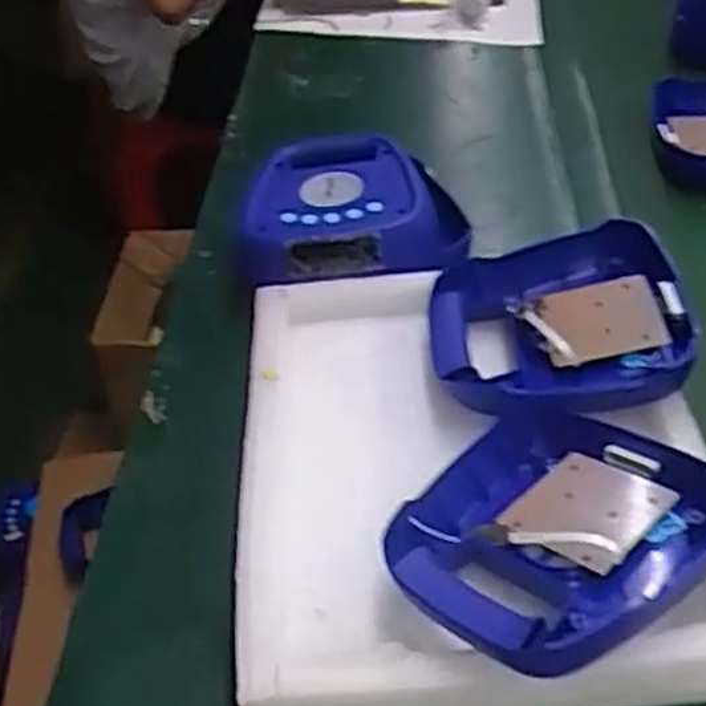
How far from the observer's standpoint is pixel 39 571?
145.5 cm

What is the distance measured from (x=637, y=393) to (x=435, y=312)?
0.542ft

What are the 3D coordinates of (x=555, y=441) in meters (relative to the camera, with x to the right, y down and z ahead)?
(0.128, 0.056, 0.601)

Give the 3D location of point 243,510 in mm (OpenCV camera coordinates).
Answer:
(-69, 99, 613)

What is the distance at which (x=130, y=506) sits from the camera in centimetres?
65.9

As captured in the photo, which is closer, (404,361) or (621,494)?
(621,494)

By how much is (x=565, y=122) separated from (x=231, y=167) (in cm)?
35.1

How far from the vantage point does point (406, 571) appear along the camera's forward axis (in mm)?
512

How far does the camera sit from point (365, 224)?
74.5 cm

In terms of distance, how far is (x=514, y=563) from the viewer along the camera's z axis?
0.536 metres

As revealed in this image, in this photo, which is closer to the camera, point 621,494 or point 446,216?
point 621,494

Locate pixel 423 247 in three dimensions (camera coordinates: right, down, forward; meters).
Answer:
(0.056, -0.083, 0.751)

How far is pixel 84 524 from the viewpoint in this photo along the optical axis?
141.8cm

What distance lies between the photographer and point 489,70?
1.080 metres

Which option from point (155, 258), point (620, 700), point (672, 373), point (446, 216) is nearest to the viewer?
point (620, 700)

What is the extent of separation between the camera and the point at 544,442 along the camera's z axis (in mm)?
603

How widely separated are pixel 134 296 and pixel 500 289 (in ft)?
3.444

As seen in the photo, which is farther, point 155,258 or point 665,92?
point 155,258

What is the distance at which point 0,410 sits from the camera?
5.823 feet

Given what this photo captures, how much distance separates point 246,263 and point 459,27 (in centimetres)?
54.6

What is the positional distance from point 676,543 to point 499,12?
932 millimetres

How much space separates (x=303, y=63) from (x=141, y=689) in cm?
79.4

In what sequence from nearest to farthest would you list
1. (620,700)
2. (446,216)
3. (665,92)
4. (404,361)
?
(620,700) < (404,361) < (446,216) < (665,92)
